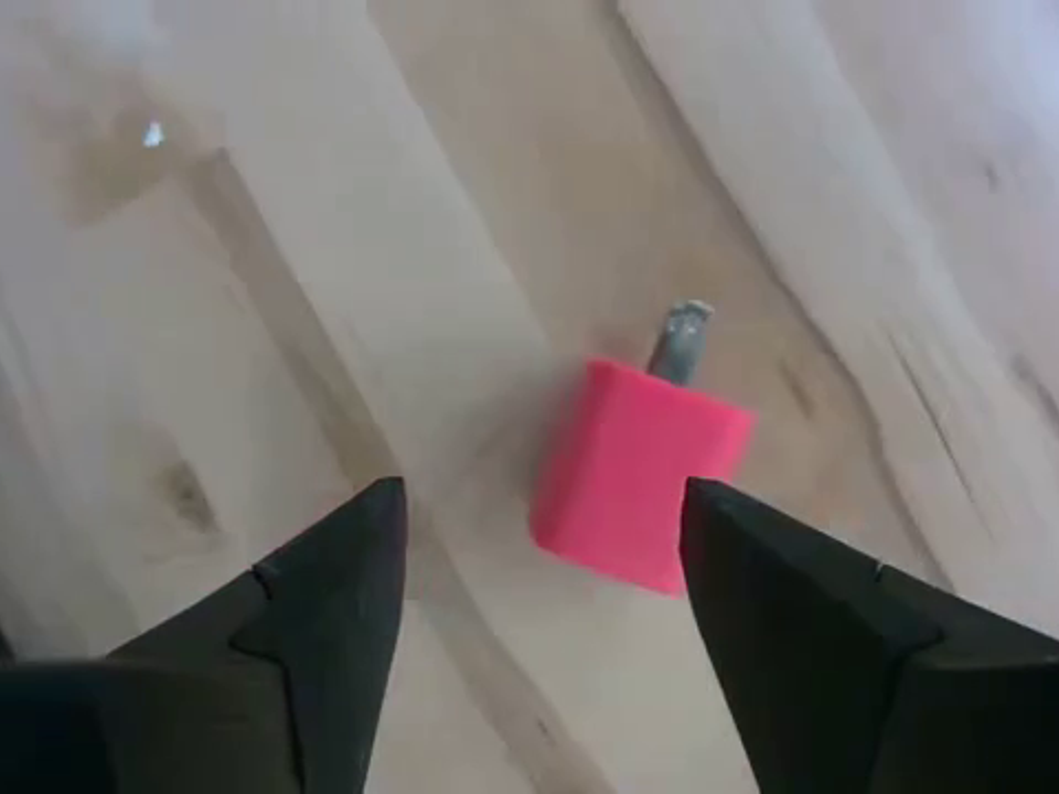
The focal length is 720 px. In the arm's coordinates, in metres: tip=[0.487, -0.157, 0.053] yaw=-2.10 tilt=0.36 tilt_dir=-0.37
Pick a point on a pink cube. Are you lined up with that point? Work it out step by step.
Pink cube: pixel (638, 473)
Where the gripper would land: (554, 479)
Offset right in the picture ≈ 0.016 m
Offset up in the picture ≈ 0.002 m
Picture right, in the arm's axes = (cos(yaw), sin(yaw)) = (cos(-2.10), sin(-2.10)) = (-0.505, -0.863)
Picture up, in the arm's axes = (-sin(yaw), cos(yaw)) = (0.863, -0.505)
Move = offset right × picture right + offset up × picture up = 0.016 × (-0.505, -0.863) + 0.002 × (0.863, -0.505) = (-0.006, -0.015) m
Target = tip + move = (0.487, -0.157) + (-0.006, -0.015) = (0.481, -0.172) m
Length of the move = √((-0.006)² + (-0.015)²) = 0.016 m
Lined up (within 0.02 m)? 0.016 < 0.02, so yes
